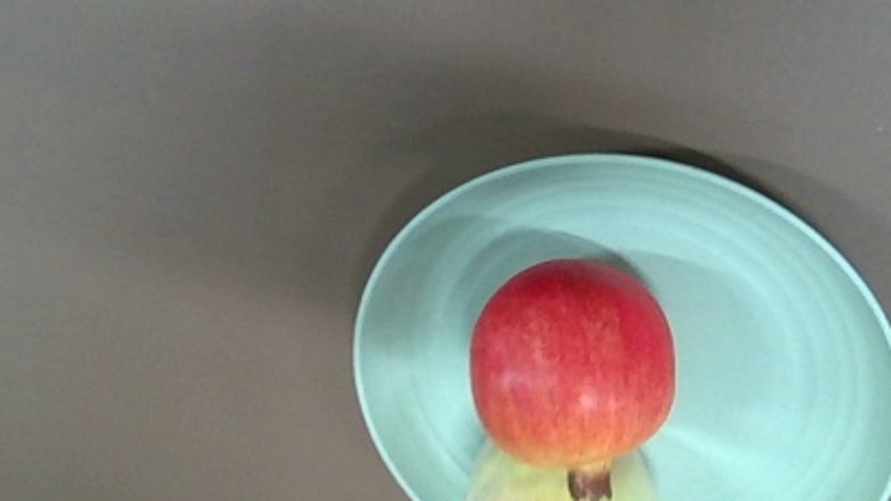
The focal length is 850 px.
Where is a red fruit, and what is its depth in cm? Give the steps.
Position in the image: (571, 338)
Edge pixels: (512, 453), (633, 277)
Size in the image = sqrt((633 - 512)**2 + (453 - 277)**2) = 214 px
Actual size ~ 7.7 cm
Distance = focal length * actual size / size in the image = 850 * 7.7 / 214 = 30.6 cm
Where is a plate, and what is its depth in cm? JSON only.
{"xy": [785, 430], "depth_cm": 34.7}
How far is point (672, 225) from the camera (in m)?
0.32
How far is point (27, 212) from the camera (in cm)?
41.6
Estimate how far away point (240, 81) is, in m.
0.35
